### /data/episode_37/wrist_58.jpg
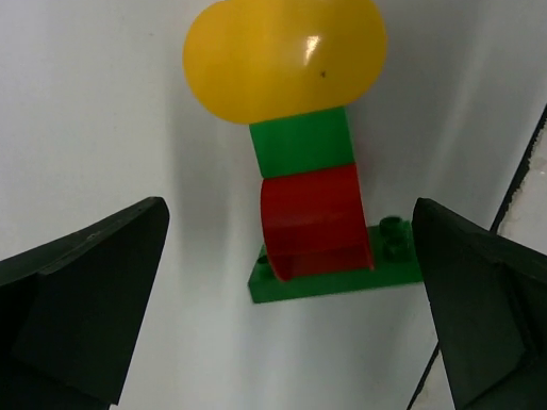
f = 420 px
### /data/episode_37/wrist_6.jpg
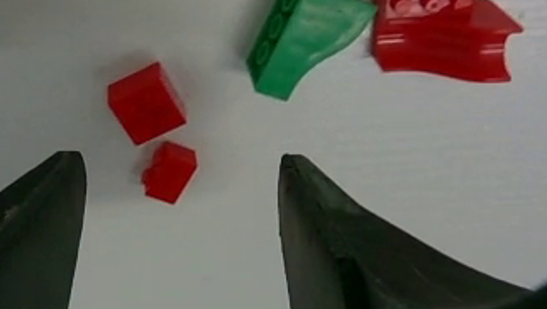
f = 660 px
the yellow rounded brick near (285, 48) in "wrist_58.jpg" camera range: 12.4 cm
